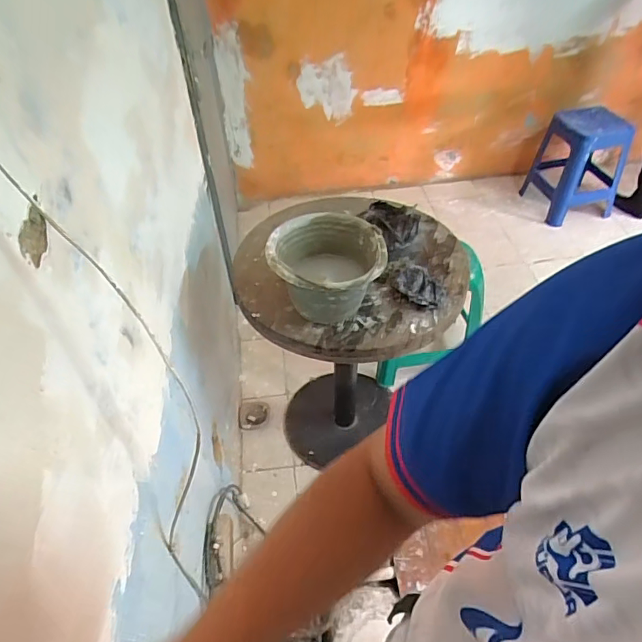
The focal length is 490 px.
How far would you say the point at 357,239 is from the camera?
3.655 ft

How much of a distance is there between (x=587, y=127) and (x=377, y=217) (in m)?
1.805

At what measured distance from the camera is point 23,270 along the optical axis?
1.508 feet

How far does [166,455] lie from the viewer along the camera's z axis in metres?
0.880

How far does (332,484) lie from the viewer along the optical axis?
0.387 meters

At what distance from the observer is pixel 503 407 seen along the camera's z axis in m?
0.261

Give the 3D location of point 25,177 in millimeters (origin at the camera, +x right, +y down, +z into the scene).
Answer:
(-291, -141, 479)

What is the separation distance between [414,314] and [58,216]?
759mm

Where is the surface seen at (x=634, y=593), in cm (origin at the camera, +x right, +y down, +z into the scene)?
(11.7, 10.1, 18.1)

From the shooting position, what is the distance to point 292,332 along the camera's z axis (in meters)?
1.106

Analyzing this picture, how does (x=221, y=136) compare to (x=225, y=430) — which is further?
(x=221, y=136)

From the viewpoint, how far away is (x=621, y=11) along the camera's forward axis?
2.196m

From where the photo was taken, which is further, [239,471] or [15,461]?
[239,471]

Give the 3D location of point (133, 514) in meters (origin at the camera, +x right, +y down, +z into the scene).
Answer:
(-0.264, 0.273, 0.684)

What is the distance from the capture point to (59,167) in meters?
0.566

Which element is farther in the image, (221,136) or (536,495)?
(221,136)

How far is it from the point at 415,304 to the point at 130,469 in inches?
27.50

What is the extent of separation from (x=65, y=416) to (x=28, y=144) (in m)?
0.286

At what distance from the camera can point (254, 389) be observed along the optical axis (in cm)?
195.0

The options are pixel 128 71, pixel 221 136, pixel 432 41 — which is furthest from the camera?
pixel 221 136

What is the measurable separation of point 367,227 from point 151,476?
26.21 inches

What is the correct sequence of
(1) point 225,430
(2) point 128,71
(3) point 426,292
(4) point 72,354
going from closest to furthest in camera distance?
(4) point 72,354, (2) point 128,71, (3) point 426,292, (1) point 225,430
